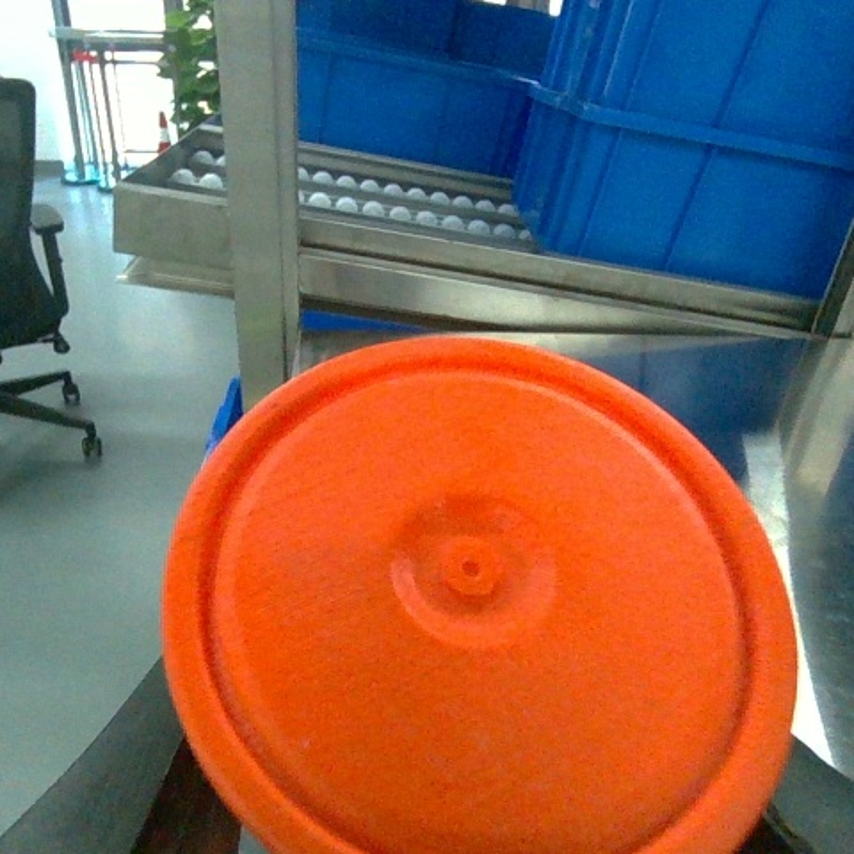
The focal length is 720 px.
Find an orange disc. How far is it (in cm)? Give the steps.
Pixel: (477, 618)
Edge pixels: (164, 596), (785, 596)
Size in pixels = 785 - 164 = 621 px
True size ≈ 5.5 cm
Distance = focal length × true size / size in pixels = 720 × 5.5 / 621 = 6.4 cm
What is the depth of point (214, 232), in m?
0.74
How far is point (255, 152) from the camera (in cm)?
65.7
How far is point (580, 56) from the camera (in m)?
0.80
